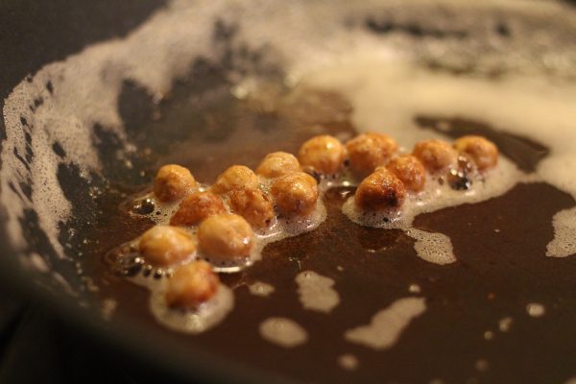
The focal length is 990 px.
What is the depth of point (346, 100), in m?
0.331
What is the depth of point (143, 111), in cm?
31.1
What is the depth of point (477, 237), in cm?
26.5
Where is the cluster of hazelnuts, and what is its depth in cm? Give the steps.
Location: (285, 199)
Edges: (141, 248), (484, 138)
Apparent size = √((484 − 141)² + (248 − 138)²) = 360 px
True size ≈ 9.5 cm
Depth = focal length × true size ÷ apparent size = 990 × 9.5 ÷ 360 = 26.1 cm
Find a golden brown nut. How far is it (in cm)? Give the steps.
Location: (166, 246)
Edges: (138, 245), (195, 246)
Apparent size = √((195 − 138)² + (246 − 245)²) = 57 px
True size ≈ 1.4 cm
Depth = focal length × true size ÷ apparent size = 990 × 1.4 ÷ 57 = 24.3 cm
